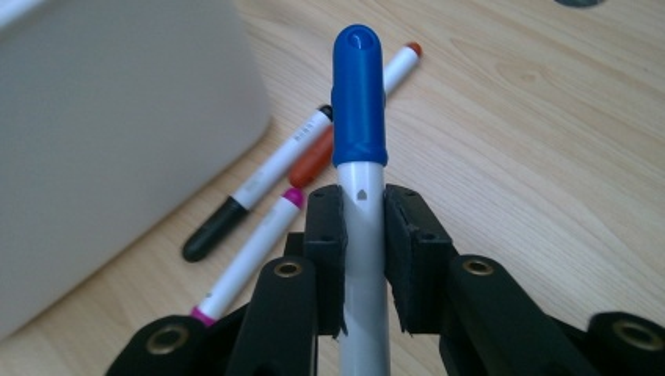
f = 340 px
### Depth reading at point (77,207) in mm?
158

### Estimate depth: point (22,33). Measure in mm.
96

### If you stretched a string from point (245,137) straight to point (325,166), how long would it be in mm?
55

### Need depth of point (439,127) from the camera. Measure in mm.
233

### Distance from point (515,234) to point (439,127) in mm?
83

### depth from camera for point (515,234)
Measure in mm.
205

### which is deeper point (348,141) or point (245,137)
point (245,137)

